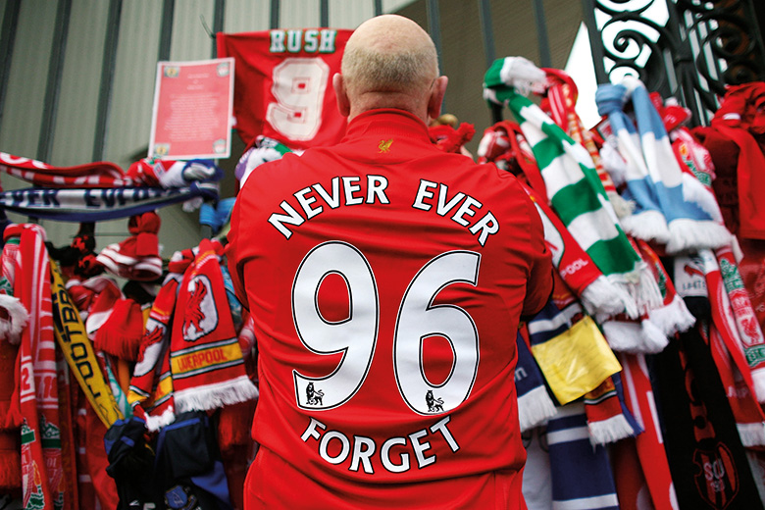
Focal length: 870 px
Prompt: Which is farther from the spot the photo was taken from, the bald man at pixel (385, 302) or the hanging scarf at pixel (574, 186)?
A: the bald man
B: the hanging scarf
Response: B

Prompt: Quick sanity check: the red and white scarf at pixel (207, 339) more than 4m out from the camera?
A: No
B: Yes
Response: A

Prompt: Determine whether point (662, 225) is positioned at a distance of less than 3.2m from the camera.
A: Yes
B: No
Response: A

